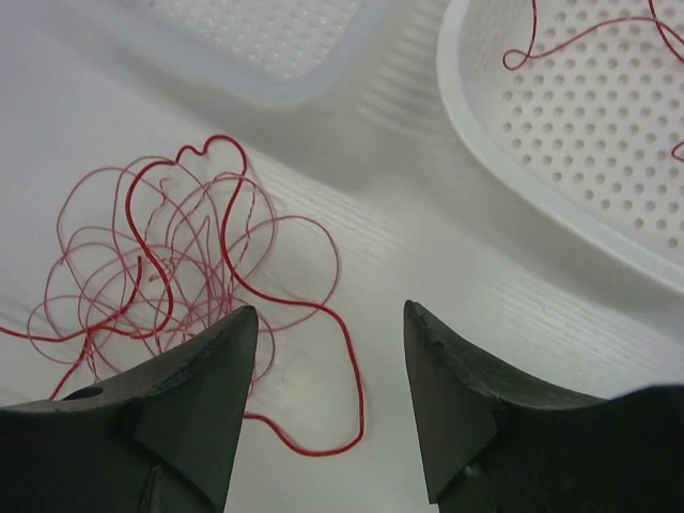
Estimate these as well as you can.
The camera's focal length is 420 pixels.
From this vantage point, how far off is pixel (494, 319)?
approx. 26.3 centimeters
